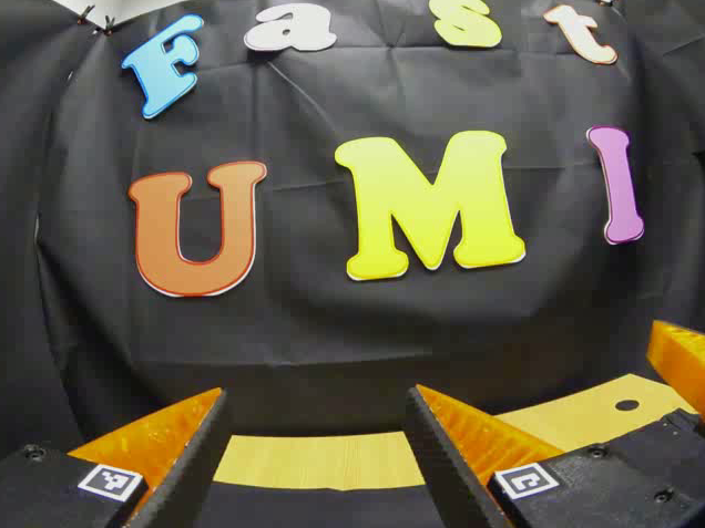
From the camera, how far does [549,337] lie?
66.4cm

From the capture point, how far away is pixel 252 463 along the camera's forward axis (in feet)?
1.821

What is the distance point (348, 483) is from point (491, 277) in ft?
1.645

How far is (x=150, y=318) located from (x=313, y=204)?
42.5cm

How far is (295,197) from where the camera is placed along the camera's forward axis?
2.129 ft

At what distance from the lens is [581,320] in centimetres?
67.0

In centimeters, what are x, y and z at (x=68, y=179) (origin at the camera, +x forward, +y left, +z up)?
(64.2, 69.5, 23.1)

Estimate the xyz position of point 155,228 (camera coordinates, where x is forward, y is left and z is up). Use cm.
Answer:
(64.3, 40.1, 8.0)

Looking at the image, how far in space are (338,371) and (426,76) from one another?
0.716 meters

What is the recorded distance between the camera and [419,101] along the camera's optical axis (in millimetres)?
656

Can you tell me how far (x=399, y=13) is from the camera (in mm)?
665

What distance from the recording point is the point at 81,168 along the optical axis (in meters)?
0.649

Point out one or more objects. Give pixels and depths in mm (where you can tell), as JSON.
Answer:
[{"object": "light wooden table", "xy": [326, 462], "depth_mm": 566}, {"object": "dark cloth", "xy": [326, 523]}]

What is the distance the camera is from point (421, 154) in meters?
0.652

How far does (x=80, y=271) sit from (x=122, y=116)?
444mm
